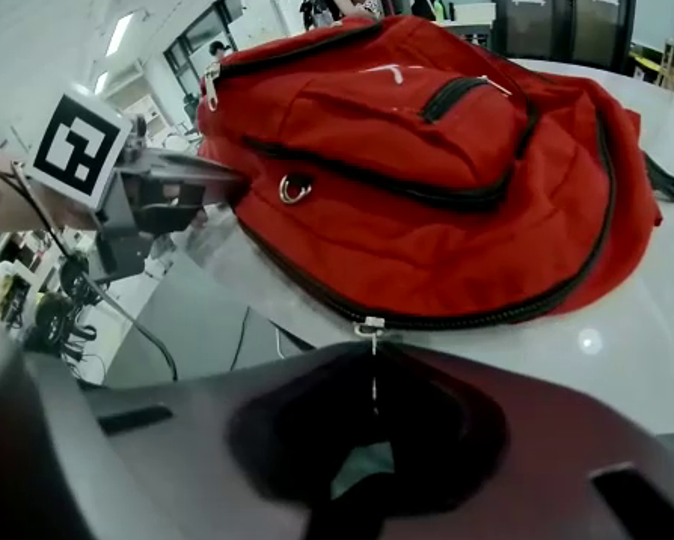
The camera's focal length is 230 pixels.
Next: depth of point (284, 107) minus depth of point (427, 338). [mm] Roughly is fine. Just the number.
31
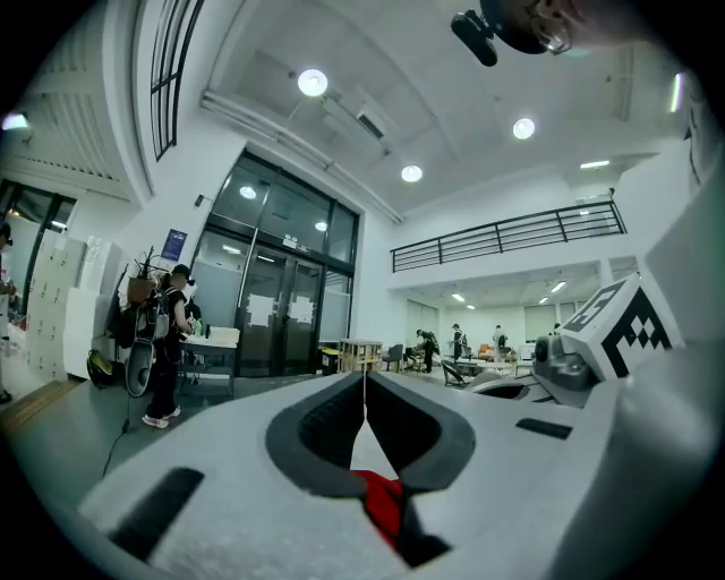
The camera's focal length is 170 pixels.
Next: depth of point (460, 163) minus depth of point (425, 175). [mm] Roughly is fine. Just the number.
-548
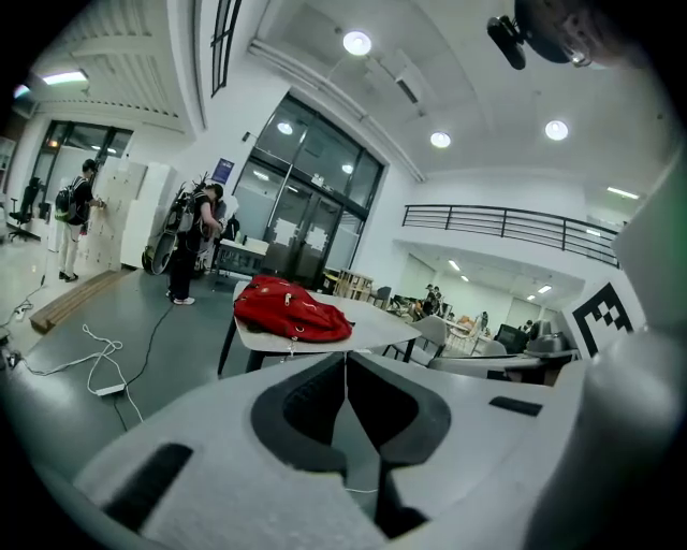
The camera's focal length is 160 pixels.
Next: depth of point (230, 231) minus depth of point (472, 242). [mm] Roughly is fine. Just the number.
-938
